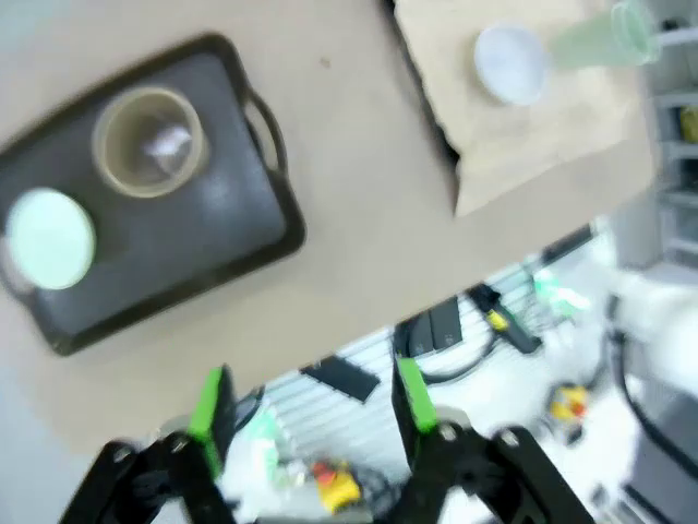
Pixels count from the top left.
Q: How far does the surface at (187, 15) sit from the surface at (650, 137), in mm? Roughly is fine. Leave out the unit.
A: 820
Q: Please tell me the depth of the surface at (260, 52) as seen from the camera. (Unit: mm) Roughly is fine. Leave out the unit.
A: 422
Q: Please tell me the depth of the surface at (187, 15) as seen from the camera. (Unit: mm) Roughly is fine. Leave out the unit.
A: 390
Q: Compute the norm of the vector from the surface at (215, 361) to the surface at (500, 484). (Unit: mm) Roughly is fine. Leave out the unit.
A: 466
